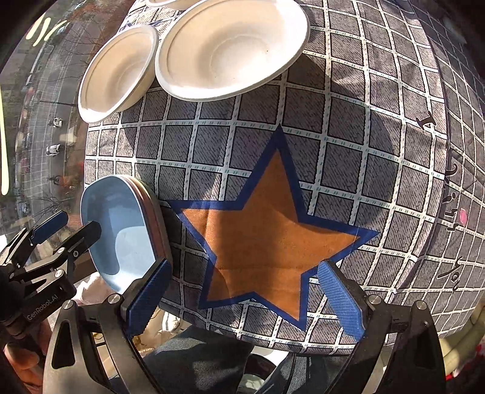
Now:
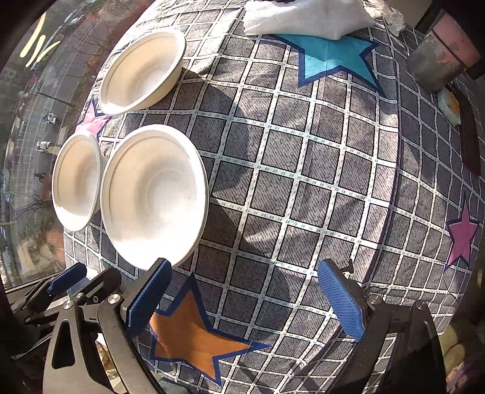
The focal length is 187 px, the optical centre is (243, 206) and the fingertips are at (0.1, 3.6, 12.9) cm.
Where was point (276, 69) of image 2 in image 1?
out of view
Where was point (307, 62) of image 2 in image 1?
out of view
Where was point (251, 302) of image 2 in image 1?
[355, 158]
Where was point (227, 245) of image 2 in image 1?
[318, 88]
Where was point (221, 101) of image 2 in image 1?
out of view
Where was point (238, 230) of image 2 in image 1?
[325, 74]
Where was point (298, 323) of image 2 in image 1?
[406, 187]
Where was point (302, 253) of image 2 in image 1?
[390, 99]
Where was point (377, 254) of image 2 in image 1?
[445, 114]
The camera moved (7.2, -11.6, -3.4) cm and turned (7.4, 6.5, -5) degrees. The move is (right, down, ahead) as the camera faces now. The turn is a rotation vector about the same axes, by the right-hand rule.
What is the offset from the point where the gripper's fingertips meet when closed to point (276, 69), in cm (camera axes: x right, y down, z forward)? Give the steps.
In image 1: out of view, so can't triangulate
Depth ≈ 16.5 cm
Right of the camera ≈ 3.6 cm
Down from the camera ≈ -15.2 cm
From the fingertips = (right, down, depth) − fingertips = (3.6, -15.2, 16.5) − (0.1, 3.6, 12.9) = (3.5, -18.8, 3.6) cm
Is that point where the fingertips would close? no
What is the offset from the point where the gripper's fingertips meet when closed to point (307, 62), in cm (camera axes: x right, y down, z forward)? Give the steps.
In image 1: out of view, so can't triangulate
Depth ≈ 16.1 cm
Right of the camera ≈ 7.4 cm
Down from the camera ≈ -16.8 cm
From the fingertips = (right, down, depth) − fingertips = (7.4, -16.8, 16.1) − (0.1, 3.6, 12.9) = (7.3, -20.4, 3.2) cm
Is that point where the fingertips would close? no
